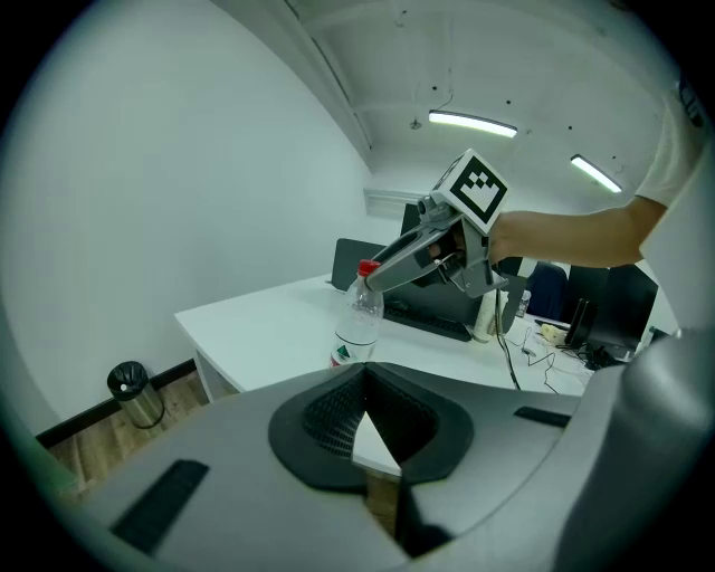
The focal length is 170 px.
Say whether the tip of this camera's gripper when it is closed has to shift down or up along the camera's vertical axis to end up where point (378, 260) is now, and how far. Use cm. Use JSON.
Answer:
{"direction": "up", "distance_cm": 8.7}

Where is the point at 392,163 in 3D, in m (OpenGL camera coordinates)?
(0.709, 2.575, -3.117)

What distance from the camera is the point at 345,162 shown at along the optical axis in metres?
2.207

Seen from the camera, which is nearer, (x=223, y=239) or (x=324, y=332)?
(x=324, y=332)

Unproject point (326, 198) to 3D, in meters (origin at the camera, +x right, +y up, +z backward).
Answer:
(-0.419, 1.104, -2.008)

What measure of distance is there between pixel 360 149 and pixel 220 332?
3.504 metres

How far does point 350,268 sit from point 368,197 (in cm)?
311.5

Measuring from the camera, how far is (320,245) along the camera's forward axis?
2123mm

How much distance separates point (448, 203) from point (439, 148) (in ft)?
13.183

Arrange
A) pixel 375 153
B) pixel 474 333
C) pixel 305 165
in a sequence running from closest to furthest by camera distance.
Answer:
pixel 474 333, pixel 305 165, pixel 375 153

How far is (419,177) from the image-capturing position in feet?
9.810

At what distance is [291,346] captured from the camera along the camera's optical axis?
0.360m

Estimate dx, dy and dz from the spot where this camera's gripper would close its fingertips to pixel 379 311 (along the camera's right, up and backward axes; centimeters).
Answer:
(1.8, 1.8, -10.6)

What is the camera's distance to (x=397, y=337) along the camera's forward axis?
48.8 centimetres

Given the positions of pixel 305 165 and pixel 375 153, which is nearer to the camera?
pixel 305 165

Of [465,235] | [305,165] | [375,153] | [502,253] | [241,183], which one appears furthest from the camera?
[375,153]

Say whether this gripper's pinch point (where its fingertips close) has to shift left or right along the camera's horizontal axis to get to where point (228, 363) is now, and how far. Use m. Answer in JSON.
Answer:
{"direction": "left", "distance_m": 0.258}

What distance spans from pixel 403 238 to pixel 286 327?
0.375m

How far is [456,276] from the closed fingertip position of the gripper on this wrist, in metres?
0.144

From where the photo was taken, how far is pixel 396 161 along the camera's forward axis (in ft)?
10.120

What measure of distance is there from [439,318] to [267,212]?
1.460 meters

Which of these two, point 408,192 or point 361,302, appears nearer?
point 361,302

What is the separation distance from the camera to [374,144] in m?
3.130

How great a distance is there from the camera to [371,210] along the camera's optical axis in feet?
11.476

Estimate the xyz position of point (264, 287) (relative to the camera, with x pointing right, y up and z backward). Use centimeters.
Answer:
(-86.8, -3.3, -142.0)

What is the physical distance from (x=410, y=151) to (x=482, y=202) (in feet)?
13.162

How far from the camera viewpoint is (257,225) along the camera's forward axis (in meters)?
1.197
